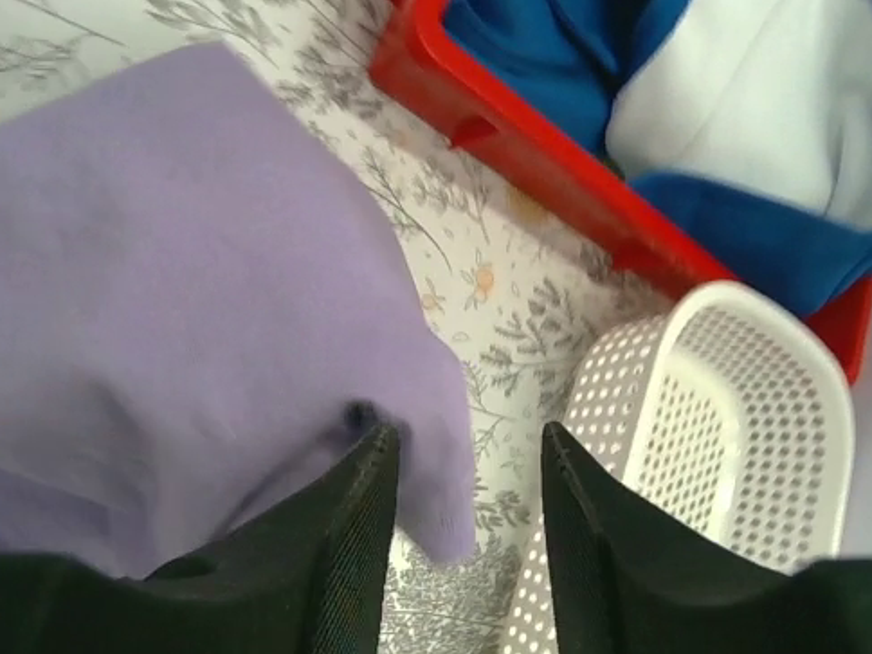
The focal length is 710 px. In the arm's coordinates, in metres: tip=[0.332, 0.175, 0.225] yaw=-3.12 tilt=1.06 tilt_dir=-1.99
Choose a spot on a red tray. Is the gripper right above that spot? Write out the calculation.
Red tray: at (420, 67)
Going straight down, the gripper lands at: (195, 403)
Gap right in the picture ≈ 0.075 m
Gap up in the picture ≈ 0.147 m
Picture right, in the arm's axes = (cos(yaw), sin(yaw)) = (cos(-3.12), sin(-3.12)) = (-1.000, -0.022)
Picture up, in the arm's axes = (-sin(yaw), cos(yaw)) = (0.022, -1.000)
Move = gap right · picture right + gap up · picture up = 0.075 · (-1.000, -0.022) + 0.147 · (0.022, -1.000) = (-0.072, -0.149) m
Goal = tip + move = (0.332, 0.175) + (-0.072, -0.149) = (0.260, 0.026) m
Distance to move = √((-0.072)² + (-0.149)²) = 0.165 m
Lined up (within 0.02 m)? 0.165 ≥ 0.02, so no
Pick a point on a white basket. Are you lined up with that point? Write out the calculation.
White basket: at (712, 402)
Going straight down, the gripper lands at: (195, 403)
Gap right in the picture ≈ 0.385 m
Gap up in the picture ≈ -0.009 m
Picture right, in the arm's axes = (cos(yaw), sin(yaw)) = (cos(-3.12), sin(-3.12)) = (-1.000, -0.022)
Picture up, in the arm's axes = (-sin(yaw), cos(yaw)) = (0.022, -1.000)
Move = gap right · picture right + gap up · picture up = 0.385 · (-1.000, -0.022) + (-0.009) · (0.022, -1.000) = (-0.385, 0.001) m
Goal = tip + move = (0.332, 0.175) + (-0.385, 0.001) = (-0.053, 0.176) m
Distance to move = √((-0.385)² + 0.001²) = 0.385 m
Lined up (within 0.02 m)? 0.385 ≥ 0.02, so no
